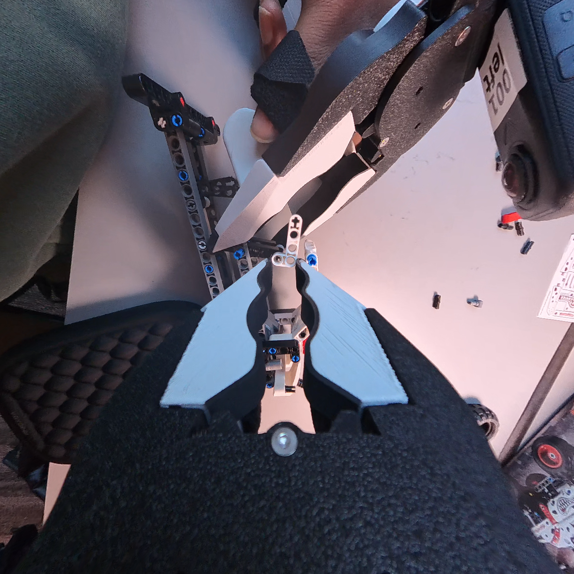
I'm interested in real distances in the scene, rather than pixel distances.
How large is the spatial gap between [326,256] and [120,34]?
20.7 cm

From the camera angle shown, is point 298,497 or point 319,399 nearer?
point 298,497

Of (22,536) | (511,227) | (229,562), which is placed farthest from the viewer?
(22,536)

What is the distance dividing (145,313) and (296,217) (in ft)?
0.489

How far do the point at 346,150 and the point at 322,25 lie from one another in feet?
0.206

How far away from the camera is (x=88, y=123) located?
149 mm

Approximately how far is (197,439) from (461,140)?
0.313 meters

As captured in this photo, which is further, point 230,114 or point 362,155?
point 230,114

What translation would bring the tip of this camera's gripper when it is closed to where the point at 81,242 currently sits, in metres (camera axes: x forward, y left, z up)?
(0.037, 0.162, 0.021)

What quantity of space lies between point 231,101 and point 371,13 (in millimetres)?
118

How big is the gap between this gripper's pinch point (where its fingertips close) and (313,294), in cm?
5.3

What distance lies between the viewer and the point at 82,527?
0.041 metres

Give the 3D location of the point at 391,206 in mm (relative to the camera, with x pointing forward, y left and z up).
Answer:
(235, -102, 79)

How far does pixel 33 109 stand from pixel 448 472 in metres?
0.207

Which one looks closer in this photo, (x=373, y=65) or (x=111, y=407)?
(x=111, y=407)

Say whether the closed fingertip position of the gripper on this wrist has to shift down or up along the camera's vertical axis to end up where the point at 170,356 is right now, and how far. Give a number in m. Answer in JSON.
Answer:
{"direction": "down", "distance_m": 0.036}

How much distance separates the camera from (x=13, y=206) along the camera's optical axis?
0.395 feet

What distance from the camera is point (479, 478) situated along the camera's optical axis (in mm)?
50

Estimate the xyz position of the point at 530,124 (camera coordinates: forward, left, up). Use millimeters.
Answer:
(90, -92, 61)

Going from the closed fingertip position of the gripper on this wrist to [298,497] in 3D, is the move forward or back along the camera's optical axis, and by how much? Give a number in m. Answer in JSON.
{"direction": "back", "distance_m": 0.109}

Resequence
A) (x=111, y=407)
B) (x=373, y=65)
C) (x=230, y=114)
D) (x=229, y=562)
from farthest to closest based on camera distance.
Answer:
(x=230, y=114)
(x=373, y=65)
(x=111, y=407)
(x=229, y=562)

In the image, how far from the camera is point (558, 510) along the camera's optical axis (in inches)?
12.45

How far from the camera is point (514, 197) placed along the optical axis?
0.112m

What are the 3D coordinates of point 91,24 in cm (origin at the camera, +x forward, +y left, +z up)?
(12.8, 10.4, 14.0)

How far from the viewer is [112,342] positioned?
194 mm

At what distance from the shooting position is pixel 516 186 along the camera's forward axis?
0.107 m

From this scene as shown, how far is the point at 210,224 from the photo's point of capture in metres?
0.155
